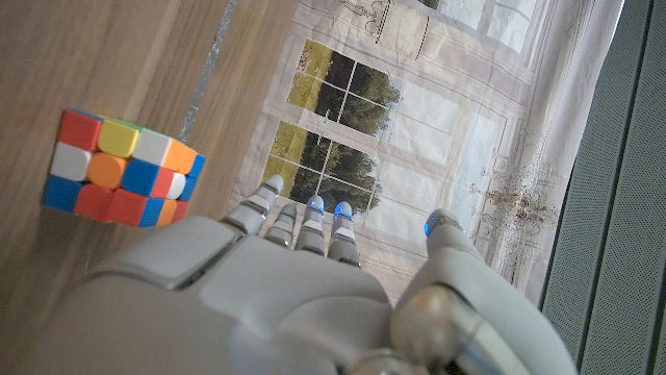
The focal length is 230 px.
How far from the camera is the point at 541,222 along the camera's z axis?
0.632 metres

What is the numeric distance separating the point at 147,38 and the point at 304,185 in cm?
38.2

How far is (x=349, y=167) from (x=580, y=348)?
54.94 inches

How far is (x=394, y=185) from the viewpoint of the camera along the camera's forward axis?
570 millimetres

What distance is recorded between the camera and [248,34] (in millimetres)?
337

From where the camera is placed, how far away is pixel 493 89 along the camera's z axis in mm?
615

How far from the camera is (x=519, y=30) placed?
2.048 ft

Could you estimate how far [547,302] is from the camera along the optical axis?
123.5cm

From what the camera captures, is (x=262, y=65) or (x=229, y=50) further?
(x=262, y=65)

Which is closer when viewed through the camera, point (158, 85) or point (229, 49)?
point (158, 85)

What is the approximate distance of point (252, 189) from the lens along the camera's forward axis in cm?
51.7

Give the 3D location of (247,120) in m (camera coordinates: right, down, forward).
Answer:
(-0.177, -0.137, 0.454)

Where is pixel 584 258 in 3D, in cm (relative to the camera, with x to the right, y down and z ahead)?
(122.6, 28.9, 114.7)

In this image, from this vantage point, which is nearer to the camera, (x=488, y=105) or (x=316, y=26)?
(x=316, y=26)

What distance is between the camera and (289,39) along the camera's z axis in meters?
0.538

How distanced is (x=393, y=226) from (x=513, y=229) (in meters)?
0.341

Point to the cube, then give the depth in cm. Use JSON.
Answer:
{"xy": [119, 170], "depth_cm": 13.9}

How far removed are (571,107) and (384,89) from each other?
1.827ft
